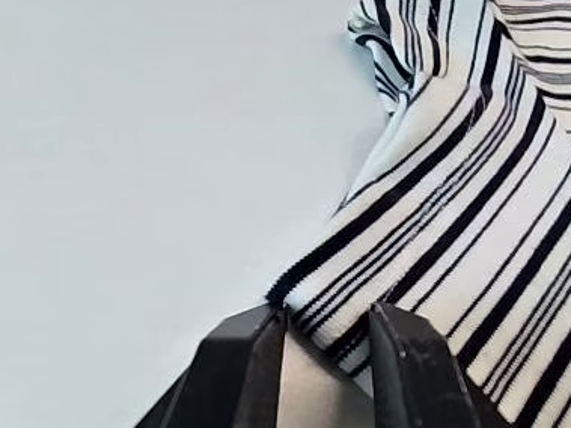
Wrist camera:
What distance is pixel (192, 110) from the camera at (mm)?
Depth: 137 mm.
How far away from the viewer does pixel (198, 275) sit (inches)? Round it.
Estimated at 4 in.
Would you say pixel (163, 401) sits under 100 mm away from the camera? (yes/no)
Yes
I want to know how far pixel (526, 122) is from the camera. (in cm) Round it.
Maybe 14 cm.
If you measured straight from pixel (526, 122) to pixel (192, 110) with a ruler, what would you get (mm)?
It's about 99 mm.
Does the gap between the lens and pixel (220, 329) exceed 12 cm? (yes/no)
No
